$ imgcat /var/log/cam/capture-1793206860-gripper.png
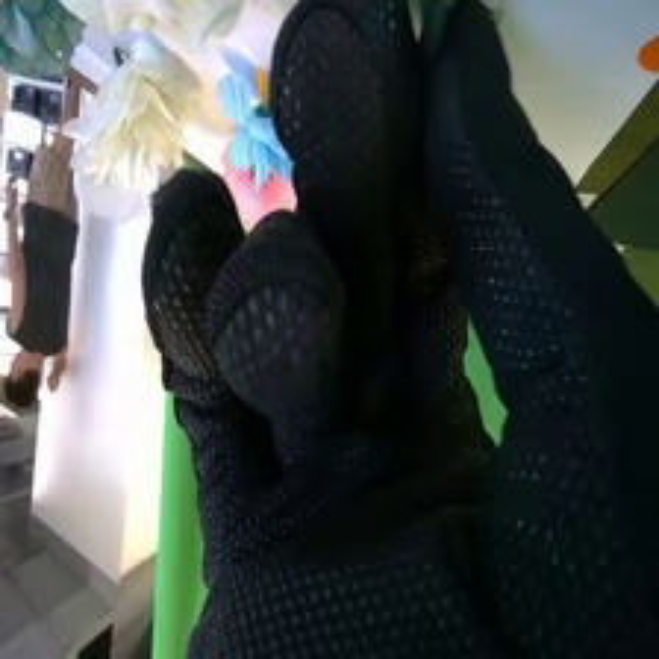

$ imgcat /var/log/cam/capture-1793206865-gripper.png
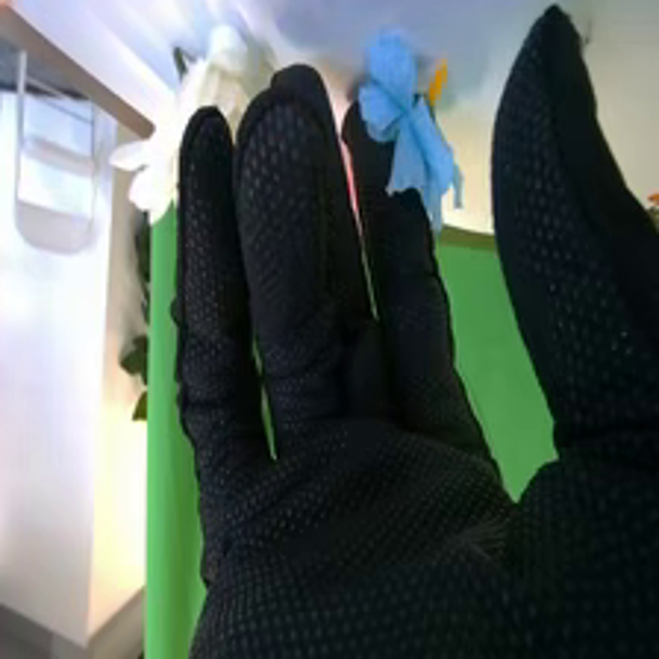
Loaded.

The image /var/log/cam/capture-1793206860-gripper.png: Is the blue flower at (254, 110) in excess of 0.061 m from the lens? Yes.
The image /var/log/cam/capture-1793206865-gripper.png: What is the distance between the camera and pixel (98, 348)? Looks like 2.63 m.
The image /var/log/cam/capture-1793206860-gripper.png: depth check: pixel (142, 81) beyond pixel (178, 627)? No.
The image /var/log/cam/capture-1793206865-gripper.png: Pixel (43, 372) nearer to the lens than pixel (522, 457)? No.
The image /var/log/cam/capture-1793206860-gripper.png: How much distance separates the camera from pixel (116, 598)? Around 2.87 m.
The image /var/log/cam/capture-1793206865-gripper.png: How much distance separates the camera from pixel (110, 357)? 2.67 m or so.
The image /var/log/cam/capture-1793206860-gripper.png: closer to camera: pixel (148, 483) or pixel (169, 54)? Pixel (169, 54) is nearer the lens.
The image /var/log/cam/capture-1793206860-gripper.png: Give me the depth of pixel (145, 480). It's roughly 3.01 m from the lens.
